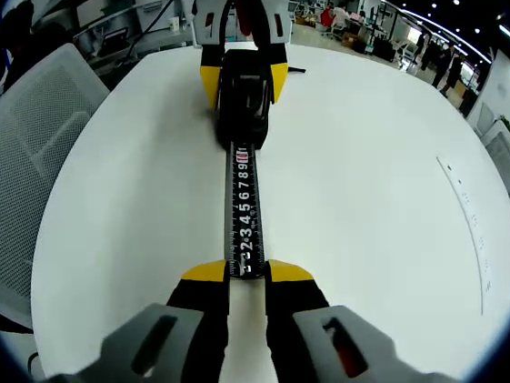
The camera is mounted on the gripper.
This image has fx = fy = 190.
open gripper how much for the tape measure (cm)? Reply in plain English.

The width across the tape measure works out to 2.6 cm.

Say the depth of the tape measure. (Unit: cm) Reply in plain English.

In camera coordinates, the tape measure has a depth of 11.9 cm.

